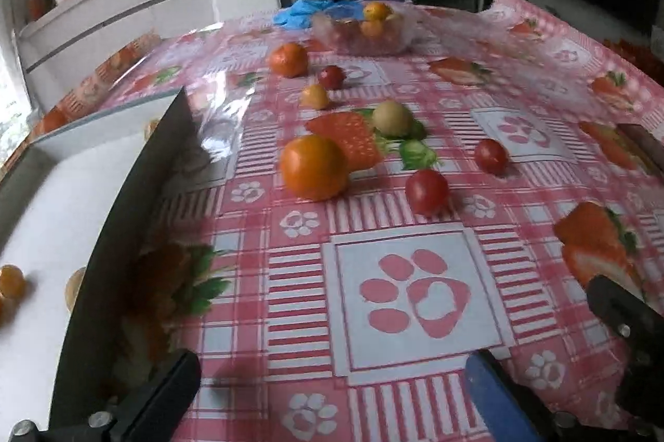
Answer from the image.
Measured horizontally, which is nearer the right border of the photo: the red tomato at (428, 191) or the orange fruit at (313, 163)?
the red tomato

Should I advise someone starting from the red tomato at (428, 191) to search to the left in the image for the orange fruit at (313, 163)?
yes

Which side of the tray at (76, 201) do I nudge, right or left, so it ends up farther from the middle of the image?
right

